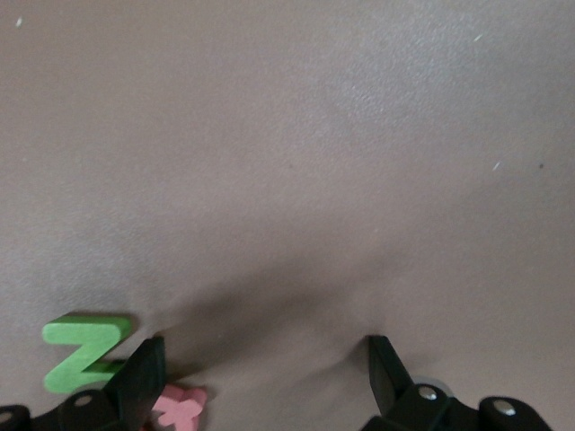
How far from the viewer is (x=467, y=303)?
0.143 meters

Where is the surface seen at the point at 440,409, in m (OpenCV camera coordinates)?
(0.042, 0.054, 0.096)

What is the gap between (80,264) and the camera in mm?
143

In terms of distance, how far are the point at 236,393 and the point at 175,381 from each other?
0.027 meters

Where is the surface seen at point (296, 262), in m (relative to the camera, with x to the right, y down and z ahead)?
(0.003, 0.019, 0.142)

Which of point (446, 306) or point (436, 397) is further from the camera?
point (446, 306)

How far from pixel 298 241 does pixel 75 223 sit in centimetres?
9.2

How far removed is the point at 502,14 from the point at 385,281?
0.113m

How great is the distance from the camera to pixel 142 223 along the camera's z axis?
141 mm

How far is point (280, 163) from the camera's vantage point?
13.8cm

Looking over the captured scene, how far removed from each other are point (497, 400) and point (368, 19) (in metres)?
0.136

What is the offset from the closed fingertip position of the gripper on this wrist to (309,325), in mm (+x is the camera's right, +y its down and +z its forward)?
(19, -15, -20)

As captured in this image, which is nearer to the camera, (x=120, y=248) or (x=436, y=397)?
(x=436, y=397)

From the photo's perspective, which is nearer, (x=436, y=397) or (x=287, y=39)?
(x=436, y=397)

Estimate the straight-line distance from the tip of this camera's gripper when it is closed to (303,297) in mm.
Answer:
38

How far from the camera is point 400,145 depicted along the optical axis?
0.449 ft

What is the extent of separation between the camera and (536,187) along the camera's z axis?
0.138m

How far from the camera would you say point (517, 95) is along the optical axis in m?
0.135

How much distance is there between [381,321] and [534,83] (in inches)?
4.39

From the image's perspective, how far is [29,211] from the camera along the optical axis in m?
0.141

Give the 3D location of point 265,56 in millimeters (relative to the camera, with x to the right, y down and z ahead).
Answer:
(-9, -62, 134)

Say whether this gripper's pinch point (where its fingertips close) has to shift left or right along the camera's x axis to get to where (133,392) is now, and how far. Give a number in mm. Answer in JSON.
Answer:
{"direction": "left", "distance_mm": 43}

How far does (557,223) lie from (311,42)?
0.122 meters

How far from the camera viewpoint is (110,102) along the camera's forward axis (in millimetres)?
136
